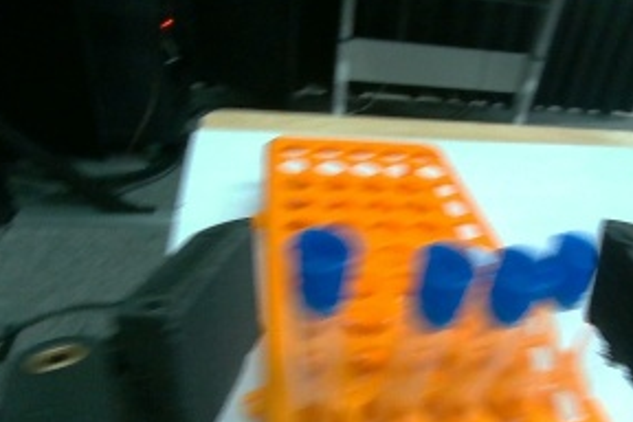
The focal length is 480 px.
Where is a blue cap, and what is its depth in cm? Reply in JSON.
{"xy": [447, 278], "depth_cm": 11.9}
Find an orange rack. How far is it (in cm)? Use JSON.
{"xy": [374, 187], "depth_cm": 29.4}
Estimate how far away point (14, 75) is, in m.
1.139
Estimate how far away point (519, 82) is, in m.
1.927
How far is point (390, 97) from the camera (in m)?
2.292
